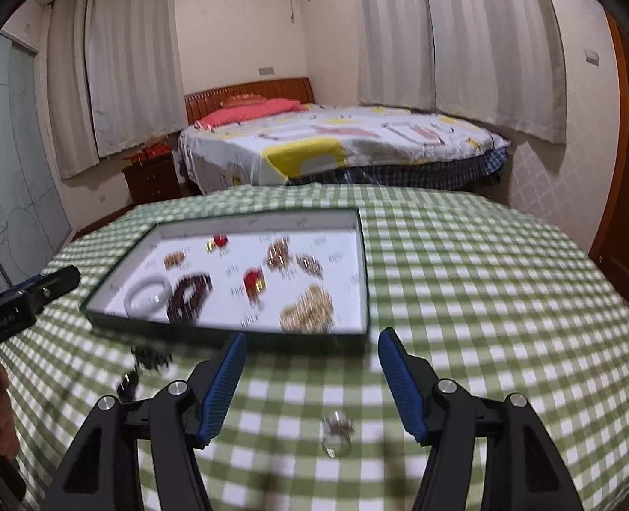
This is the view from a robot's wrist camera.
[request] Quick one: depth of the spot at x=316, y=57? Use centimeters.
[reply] The camera is 222.6 centimeters from the spot at x=316, y=57.
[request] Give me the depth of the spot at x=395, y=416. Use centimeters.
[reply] That's 15.0 centimeters.
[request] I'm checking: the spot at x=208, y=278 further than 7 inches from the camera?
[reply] Yes.
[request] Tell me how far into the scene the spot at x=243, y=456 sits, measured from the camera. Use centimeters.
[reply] Estimated at 13.2 centimeters.
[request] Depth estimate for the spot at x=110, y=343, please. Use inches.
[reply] 8.5 inches.
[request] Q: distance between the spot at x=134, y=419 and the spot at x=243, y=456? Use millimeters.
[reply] 112 millimeters or so.
